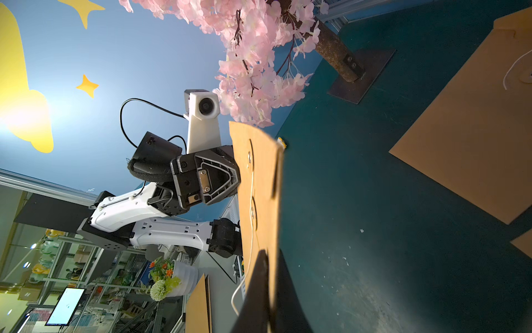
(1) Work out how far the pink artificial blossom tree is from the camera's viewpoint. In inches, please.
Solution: 12.0 inches
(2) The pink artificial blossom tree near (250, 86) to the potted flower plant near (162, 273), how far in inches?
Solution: 34.7 inches
